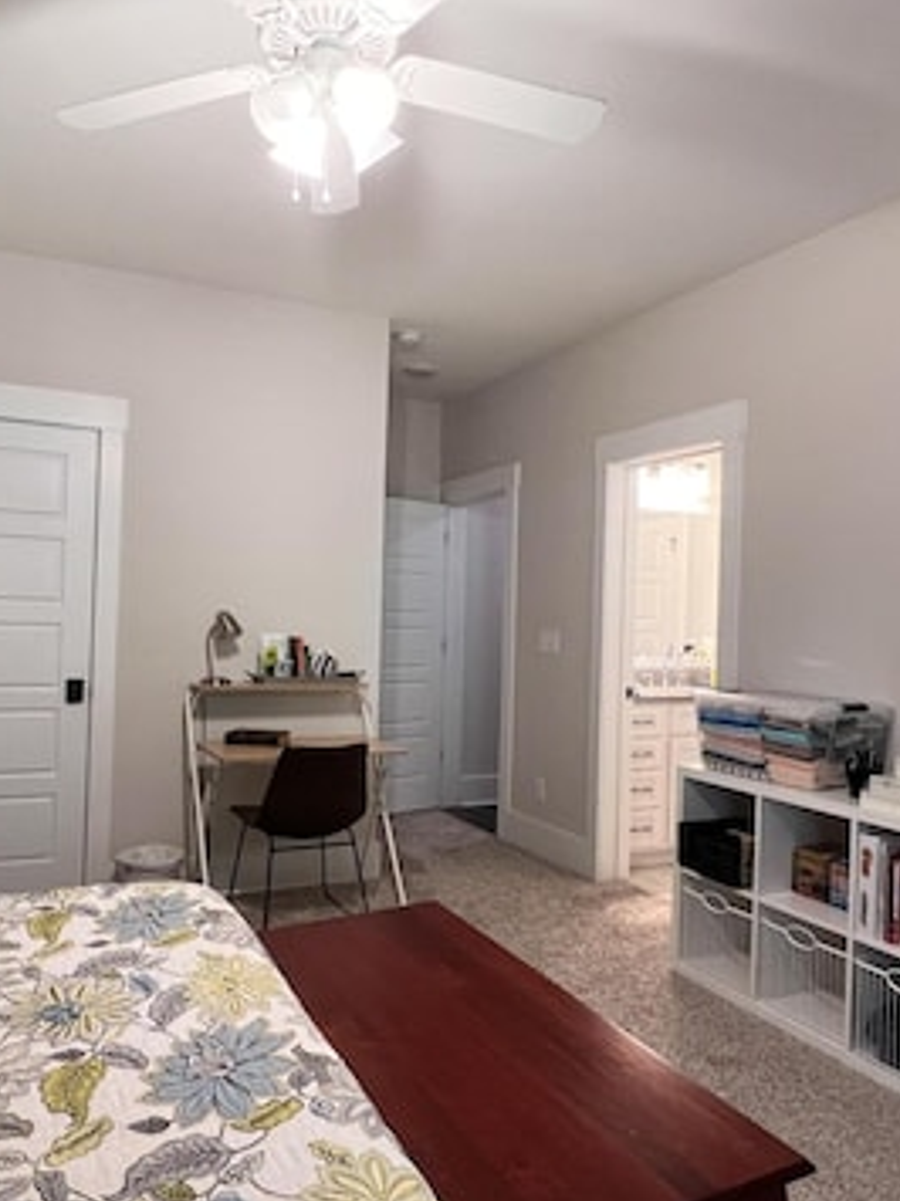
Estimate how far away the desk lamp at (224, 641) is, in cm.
373.8
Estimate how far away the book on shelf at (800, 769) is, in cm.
269.9
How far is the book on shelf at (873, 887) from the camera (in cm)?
245.8
